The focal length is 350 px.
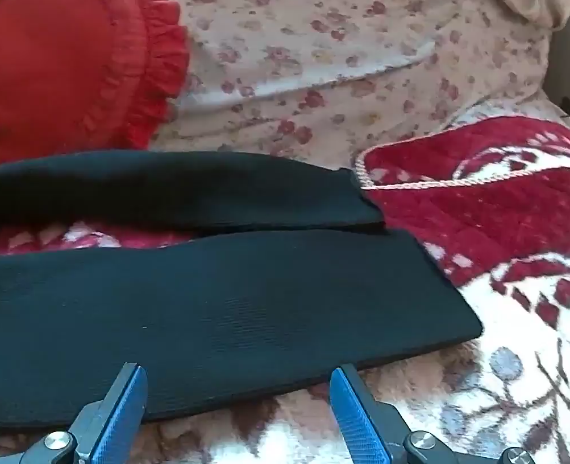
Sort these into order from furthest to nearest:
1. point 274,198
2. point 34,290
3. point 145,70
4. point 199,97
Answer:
point 199,97 → point 145,70 → point 274,198 → point 34,290

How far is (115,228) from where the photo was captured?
8.86 inches

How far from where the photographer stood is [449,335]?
0.571ft

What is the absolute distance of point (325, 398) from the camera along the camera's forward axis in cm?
15.5

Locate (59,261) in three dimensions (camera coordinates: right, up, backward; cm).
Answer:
(-13.2, -1.4, -17.7)

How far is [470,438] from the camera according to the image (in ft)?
0.488

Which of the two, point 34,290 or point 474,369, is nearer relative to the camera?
point 34,290

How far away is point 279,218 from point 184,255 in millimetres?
72

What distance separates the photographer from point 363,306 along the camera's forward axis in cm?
18.5

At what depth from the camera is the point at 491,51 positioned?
0.492 m

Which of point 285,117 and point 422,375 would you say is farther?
point 285,117

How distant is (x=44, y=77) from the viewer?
10.64 inches

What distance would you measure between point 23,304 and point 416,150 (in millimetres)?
447

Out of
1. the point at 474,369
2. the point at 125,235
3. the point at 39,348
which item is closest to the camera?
the point at 39,348

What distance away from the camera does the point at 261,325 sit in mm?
165

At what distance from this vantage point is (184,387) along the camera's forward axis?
134 millimetres

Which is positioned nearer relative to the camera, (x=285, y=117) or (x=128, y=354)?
(x=128, y=354)

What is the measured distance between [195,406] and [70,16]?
14.47 inches

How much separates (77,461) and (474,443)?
0.619ft

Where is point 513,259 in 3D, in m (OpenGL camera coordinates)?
(0.211, -0.016, -0.272)

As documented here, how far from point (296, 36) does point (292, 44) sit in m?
0.017

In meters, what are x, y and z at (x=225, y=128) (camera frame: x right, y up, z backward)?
(-0.069, 0.128, -0.418)

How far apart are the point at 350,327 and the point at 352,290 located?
0.027 meters
